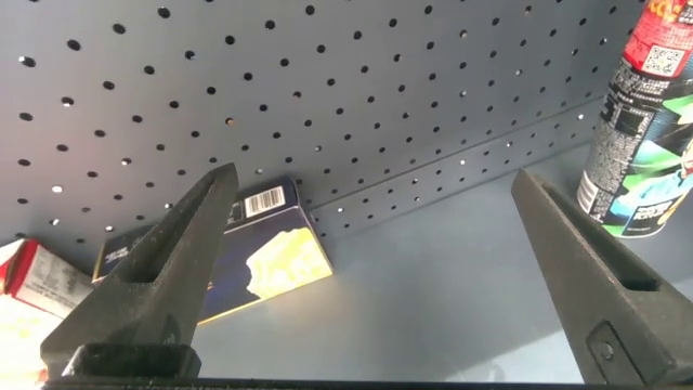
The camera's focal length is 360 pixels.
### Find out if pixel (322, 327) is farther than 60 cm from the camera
no

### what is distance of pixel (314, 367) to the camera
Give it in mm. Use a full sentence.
From the lens, pixel (314, 367) is about 285 mm away.

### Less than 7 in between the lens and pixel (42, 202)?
no

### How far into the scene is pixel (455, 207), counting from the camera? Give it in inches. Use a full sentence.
In camera coordinates, pixel (455, 207) has a depth of 14.1 in.

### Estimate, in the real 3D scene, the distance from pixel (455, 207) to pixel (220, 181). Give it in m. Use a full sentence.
The Euclidean distance from pixel (455, 207) to pixel (220, 181) measures 0.286 m.

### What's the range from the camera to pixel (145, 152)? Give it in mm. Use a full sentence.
Along the camera's viewing axis, pixel (145, 152) is 236 mm out.

